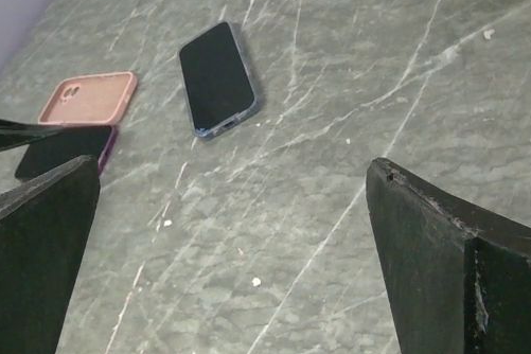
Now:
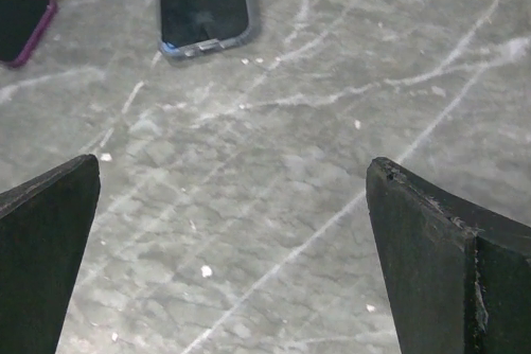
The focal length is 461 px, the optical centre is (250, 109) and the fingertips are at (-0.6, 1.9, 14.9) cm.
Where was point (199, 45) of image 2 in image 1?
[222, 123]
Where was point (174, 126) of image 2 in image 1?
[214, 185]
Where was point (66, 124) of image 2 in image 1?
[134, 209]
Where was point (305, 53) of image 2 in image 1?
[300, 105]
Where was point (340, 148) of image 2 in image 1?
[339, 161]
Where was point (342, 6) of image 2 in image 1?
[320, 66]
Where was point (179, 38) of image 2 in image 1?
[207, 123]
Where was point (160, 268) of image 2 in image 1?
[221, 291]
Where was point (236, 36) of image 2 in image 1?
[247, 108]
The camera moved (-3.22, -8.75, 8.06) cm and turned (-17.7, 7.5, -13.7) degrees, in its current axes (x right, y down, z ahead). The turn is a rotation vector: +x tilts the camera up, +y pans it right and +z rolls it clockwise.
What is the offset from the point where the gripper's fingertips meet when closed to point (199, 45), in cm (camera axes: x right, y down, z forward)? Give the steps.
In image 1: (222, 123)
Lens distortion: small
With the camera's turn undone = (222, 123) rotated by (17.7, -7.5, 13.7) degrees = (173, -38)
Shift in y = -38 - 45 = -83 px
Pixels from centre = -38 - 109 = -147 px
Depth = (focal length * move down - pixels from centre * move ahead) / shift = (461 * (-8.75) - (-147) * 8.06) / (-83) = (-4033.75 - (-1184.82)) / (-83) = -2848.93 / (-83) = 34.3 cm
Right of the camera = (x - centre x) * depth / focal length = (199 - 250) * 34.3 / 461 = -3.8 cm
Down from the camera = (y - centre y) * depth / focal length = (45 - 109) * 34.3 / 461 = -4.8 cm
Offset = (right, down, depth) - fingertips = (-3.8, -4.8, 34.3) - (-0.6, 1.9, 14.9) = (-3.2, -6.7, 19.4) cm
If I closed now, would that point be between the fingertips? no
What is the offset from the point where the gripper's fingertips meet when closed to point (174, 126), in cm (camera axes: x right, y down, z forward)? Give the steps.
In image 1: (214, 185)
Lens distortion: small
With the camera's turn undone = (214, 185) rotated by (17.7, -7.5, 13.7) degrees = (152, 24)
Shift in y = 24 - 126 = -102 px
Pixels from centre = 24 - 109 = -85 px
Depth = (focal length * move down - pixels from centre * move ahead) / shift = (461 * (-8.75) - (-85) * 8.06) / (-102) = (-4033.75 - (-685.1)) / (-102) = -3348.65 / (-102) = 32.8 cm
Right of the camera = (x - centre x) * depth / focal length = (174 - 250) * 32.8 / 461 = -5.4 cm
Down from the camera = (y - centre y) * depth / focal length = (126 - 109) * 32.8 / 461 = 1.2 cm
Offset = (right, down, depth) - fingertips = (-5.4, 1.2, 32.8) - (-0.6, 1.9, 14.9) = (-4.8, -0.7, 17.9) cm
If I closed now, would that point be between the fingertips? no
